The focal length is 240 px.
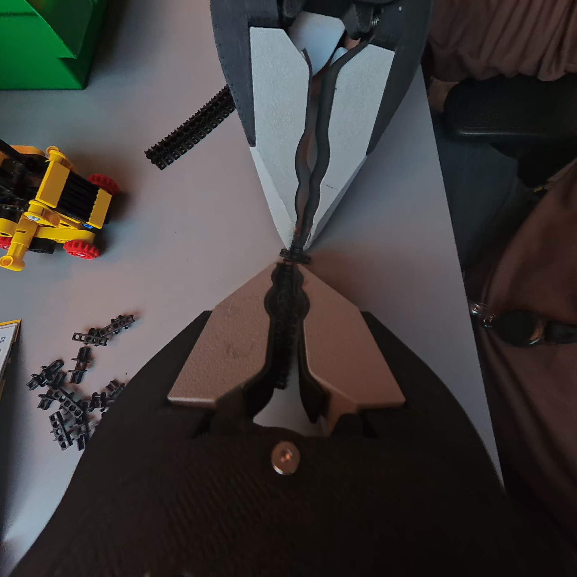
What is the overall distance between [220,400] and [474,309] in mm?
252

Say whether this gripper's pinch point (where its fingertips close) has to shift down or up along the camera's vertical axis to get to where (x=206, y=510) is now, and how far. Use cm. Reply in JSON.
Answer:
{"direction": "down", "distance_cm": 5.4}

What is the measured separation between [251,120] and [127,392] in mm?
118

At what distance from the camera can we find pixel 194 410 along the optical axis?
6.2 centimetres

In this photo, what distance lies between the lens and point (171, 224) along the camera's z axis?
0.564 ft

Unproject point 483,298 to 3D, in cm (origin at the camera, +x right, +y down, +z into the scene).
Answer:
(19.3, 1.0, 24.0)

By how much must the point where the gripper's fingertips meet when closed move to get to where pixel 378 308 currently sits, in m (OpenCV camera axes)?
(0.058, 0.028, 0.003)

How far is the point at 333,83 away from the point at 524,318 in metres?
0.228

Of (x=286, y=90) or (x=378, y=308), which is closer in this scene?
(x=286, y=90)

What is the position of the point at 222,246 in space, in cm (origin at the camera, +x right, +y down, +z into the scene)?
(-4.6, -2.9, 16.7)

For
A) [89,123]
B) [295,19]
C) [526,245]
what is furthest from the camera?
[526,245]

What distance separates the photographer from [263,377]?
7.1 centimetres

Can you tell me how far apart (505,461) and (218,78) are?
16.93 inches

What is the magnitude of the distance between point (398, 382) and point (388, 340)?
0.055ft

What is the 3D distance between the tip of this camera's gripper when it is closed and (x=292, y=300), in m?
0.023

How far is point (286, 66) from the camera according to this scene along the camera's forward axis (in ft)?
0.337

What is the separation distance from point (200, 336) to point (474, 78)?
375mm

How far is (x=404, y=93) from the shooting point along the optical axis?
11.5 centimetres

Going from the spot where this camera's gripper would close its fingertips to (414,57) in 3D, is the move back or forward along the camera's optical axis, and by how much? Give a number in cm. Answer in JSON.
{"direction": "back", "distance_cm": 4.4}

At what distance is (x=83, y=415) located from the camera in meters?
0.139

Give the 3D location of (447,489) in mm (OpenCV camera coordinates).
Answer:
(30, 38, 46)

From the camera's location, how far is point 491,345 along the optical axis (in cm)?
22.1

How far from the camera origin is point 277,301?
0.156 m

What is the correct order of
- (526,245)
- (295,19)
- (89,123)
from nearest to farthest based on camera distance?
(295,19), (89,123), (526,245)

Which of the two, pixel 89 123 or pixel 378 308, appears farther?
pixel 89 123

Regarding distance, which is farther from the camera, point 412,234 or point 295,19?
point 412,234

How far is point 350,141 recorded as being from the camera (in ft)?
0.403
